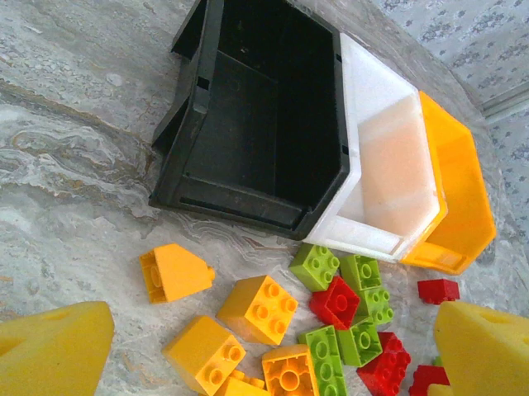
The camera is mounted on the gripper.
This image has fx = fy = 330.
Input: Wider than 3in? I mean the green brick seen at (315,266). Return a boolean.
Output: false
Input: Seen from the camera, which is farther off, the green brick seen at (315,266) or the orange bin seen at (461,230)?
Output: orange bin
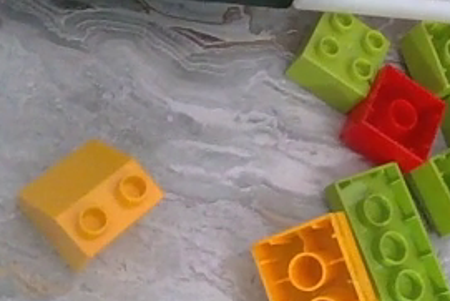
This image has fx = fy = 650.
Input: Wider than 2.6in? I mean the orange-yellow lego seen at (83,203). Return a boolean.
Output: false
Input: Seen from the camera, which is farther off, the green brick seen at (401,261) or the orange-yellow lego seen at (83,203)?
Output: green brick
